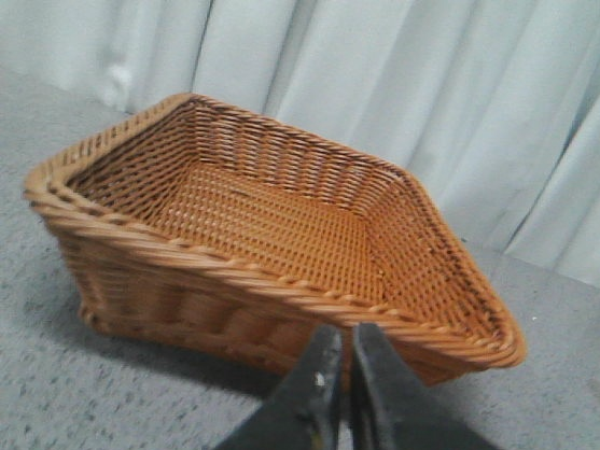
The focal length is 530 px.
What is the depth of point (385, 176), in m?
0.526
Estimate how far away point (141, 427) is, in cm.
20.8
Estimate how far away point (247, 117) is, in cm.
49.6
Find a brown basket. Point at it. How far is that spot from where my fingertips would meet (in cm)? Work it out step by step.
Where the fingertips would meet: at (343, 387), depth ≈ 11.6 cm
Brown basket: at (221, 230), depth ≈ 36.9 cm
Forward = object depth − fingertip depth = 36.9 − 11.6 = 25.3 cm
Right of the fingertips ≈ -8.6 cm
Down from the fingertips ≈ -3.7 cm
Distance = √(forward² + right² + down²) = √(25.3² + (-8.6)² + (-3.7)²) = 27.0 cm
